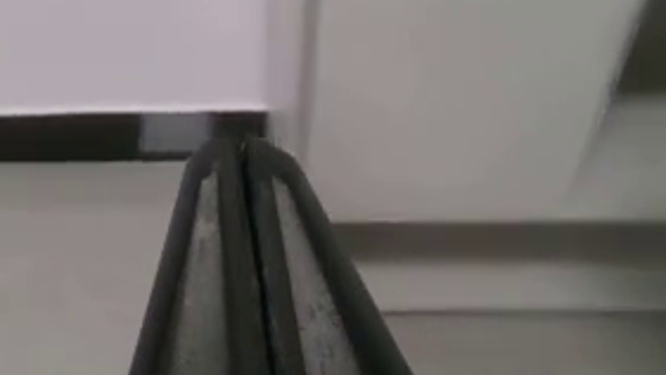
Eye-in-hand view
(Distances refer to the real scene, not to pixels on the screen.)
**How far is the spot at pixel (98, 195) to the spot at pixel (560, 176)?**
Roughly 438 millimeters

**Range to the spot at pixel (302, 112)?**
Roughly 551 millimeters

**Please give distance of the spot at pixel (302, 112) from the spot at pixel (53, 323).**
Roughly 308 millimeters

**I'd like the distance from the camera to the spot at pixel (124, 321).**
Roughly 673 millimeters

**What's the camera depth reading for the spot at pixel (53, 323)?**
Roughly 662 millimeters

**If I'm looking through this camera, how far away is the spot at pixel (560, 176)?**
Roughly 627 millimeters

